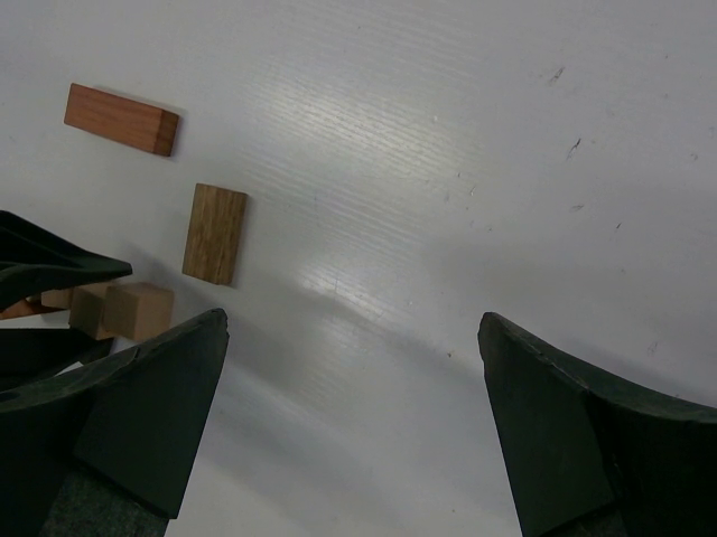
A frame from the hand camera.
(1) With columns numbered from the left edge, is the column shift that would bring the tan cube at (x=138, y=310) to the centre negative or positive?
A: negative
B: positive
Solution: B: positive
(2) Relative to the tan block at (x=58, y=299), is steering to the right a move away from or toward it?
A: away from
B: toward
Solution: A: away from
